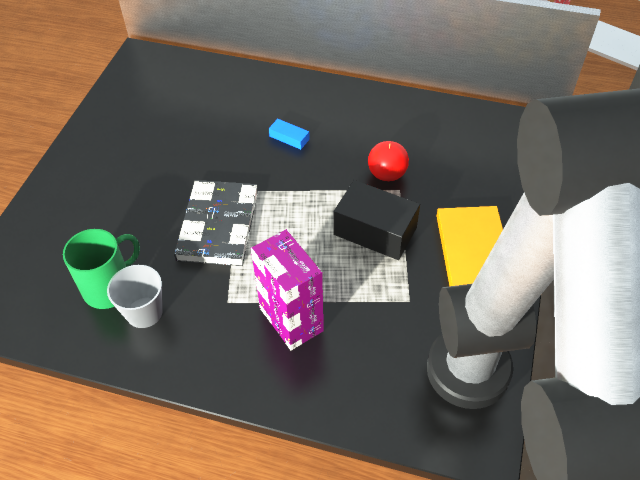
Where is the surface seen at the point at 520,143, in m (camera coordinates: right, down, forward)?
(0.181, -0.087, 0.644)

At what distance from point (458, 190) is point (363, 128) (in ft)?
0.80

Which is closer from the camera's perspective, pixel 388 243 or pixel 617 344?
pixel 617 344

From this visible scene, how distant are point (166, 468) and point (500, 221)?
1115mm

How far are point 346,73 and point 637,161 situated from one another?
1.09 meters

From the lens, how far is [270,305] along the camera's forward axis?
1136mm

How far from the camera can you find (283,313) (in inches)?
42.85

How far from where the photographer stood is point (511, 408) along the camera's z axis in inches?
43.17

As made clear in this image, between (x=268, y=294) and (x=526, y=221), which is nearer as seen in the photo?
(x=526, y=221)

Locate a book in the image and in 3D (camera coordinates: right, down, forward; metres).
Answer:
(217, 223), at (-0.186, -0.030, 1.296)

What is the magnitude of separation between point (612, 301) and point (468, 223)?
72.1 centimetres

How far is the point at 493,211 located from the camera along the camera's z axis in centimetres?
130.3

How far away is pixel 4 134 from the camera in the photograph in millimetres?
2618

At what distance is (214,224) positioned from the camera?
1295 millimetres

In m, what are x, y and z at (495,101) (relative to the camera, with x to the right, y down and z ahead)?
(0.378, -0.299, 1.542)

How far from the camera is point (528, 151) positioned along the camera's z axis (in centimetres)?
62.7

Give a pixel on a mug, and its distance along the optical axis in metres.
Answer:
(92, 256), 1.227 metres

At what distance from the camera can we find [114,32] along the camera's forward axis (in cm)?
297.5

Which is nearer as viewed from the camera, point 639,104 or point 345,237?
point 639,104
